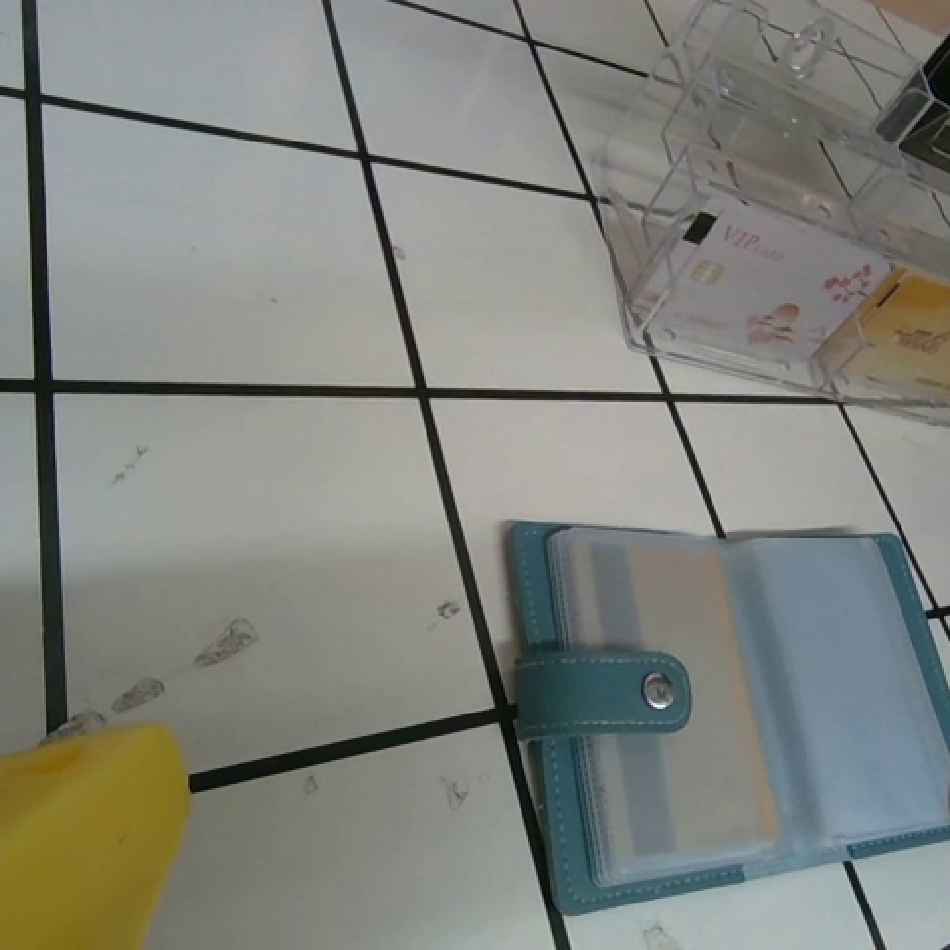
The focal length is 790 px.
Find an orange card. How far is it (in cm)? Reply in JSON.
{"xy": [919, 327], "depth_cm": 34.1}
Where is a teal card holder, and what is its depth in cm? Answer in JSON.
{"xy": [731, 715], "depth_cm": 22.7}
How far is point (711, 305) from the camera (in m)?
0.31
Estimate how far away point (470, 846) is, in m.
0.19
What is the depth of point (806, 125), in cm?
30.7
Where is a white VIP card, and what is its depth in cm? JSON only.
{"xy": [780, 278], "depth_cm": 30.6}
